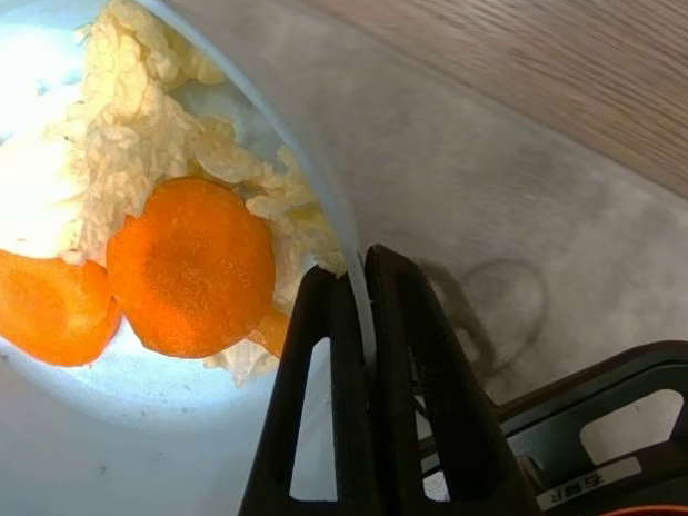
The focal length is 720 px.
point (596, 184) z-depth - 0.749 meters.
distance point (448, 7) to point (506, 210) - 0.212 meters.
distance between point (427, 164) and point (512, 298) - 0.177 meters.
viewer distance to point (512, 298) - 0.796 meters.
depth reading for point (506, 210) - 0.766 meters.
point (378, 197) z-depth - 0.777 meters.
